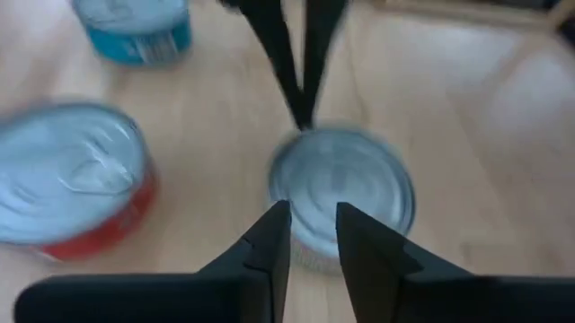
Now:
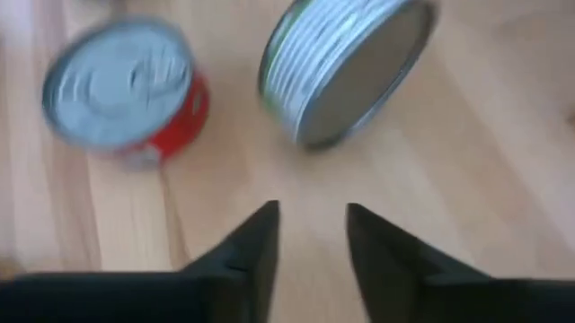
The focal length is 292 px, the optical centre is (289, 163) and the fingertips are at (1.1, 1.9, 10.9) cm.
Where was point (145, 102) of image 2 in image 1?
[81, 199]
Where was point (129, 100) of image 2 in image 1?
[63, 195]
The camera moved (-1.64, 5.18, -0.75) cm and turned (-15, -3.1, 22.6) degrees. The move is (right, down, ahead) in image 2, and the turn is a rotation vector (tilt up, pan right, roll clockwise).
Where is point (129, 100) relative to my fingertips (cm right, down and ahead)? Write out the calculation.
In image 1: (63, 195)
Lens distortion: small
With the camera's turn undone = (63, 195) rotated by (15, 3.1, -22.6) degrees = (106, 197)
Disparity in y = 197 - 100 = 97 px
Pixels from centre = 197 - 163 = 34 px
Depth = (focal length * move down - pixels from centre * move ahead) / disparity = (292 * 5.18 - 34 * (-0.75)) / 97 = (1512.56 - (-25.5)) / 97 = 1538.06 / 97 = 15.9 cm
Right of the camera = (x - centre x) * depth / focal length = (129 - 289) * 15.9 / 292 = -8.7 cm
Down from the camera = (y - centre y) * depth / focal length = (100 - 163) * 15.9 / 292 = -3.4 cm
From the fingertips = (right, down, depth) - fingertips = (-8.7, -3.4, 15.9) - (1.1, 1.9, 10.9) = (-9.8, -5.3, 5.0) cm
If I closed now, would that point be between the fingertips? no
